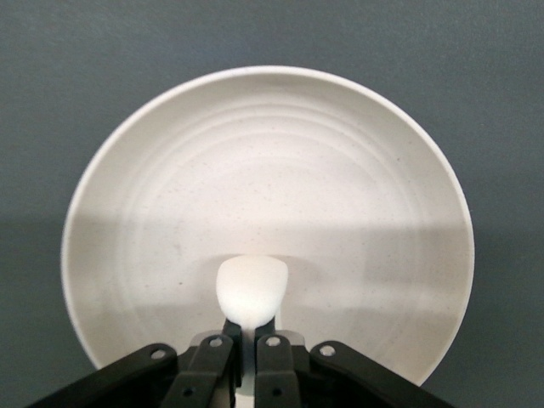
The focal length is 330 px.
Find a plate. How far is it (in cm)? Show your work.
Location: (287, 163)
Opposite edges: (69, 210), (472, 231)
Size in pixels = √((472 - 69)² + (231 - 210)²) = 404 px
Actual size ≈ 18.8 cm
Distance = focal length · actual size / size in pixels = 330 · 18.8 / 404 = 15.4 cm
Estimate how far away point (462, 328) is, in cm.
19.8
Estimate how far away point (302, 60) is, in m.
0.163
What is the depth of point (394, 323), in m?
0.183
